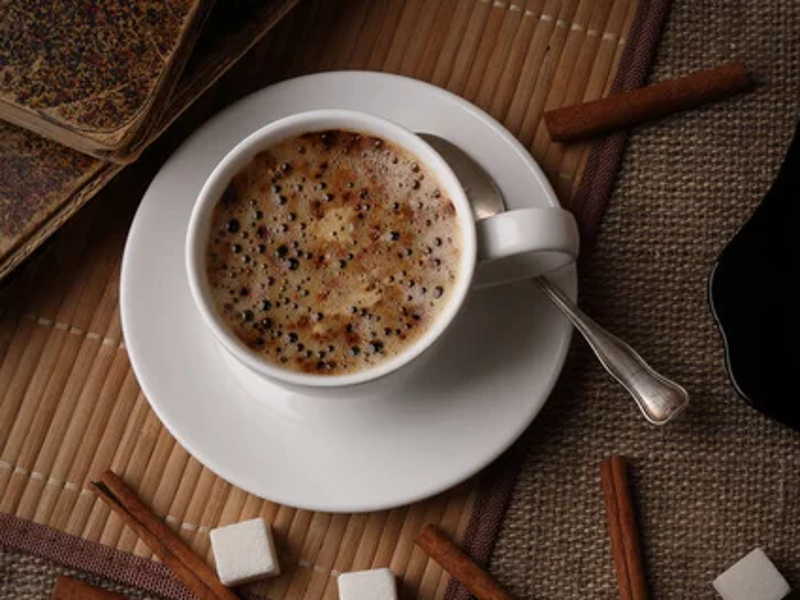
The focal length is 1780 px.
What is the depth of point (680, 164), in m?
0.620
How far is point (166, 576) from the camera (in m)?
0.601
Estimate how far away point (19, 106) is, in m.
0.570
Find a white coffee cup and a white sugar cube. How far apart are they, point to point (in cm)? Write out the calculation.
White coffee cup: at (479, 245), depth ≈ 53.7 cm
White sugar cube: at (752, 587), depth ≈ 60.1 cm
Difference in the image plane ≈ 14.3 cm
Depth difference = 60.1 - 53.7 = 6.4 cm
Straight-line distance = √(difference in the image plane² + depth difference²) = √(14.3² + 6.4²) = 15.7 cm
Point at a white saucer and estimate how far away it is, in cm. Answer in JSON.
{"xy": [400, 407], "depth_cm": 57.9}
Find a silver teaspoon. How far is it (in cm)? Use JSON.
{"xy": [593, 333], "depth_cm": 58.3}
